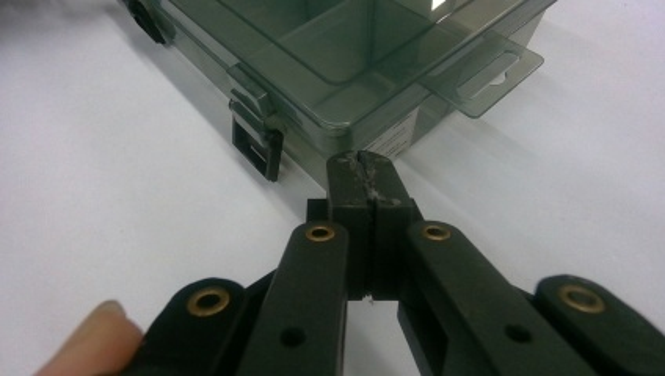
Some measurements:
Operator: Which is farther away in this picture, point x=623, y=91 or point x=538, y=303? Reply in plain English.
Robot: Of point x=623, y=91 and point x=538, y=303, the more distant from the viewpoint is point x=623, y=91.
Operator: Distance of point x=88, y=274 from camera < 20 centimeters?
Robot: Yes
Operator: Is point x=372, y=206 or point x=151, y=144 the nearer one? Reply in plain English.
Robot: Comparing how far point x=372, y=206 and point x=151, y=144 are from the camera, the nearer is point x=372, y=206.
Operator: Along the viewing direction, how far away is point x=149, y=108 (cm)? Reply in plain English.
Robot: From the lens, point x=149, y=108 is about 16.8 centimeters away.
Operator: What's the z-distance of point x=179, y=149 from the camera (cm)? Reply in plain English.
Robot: Point x=179, y=149 appears at a camera distance of 15.3 centimeters.
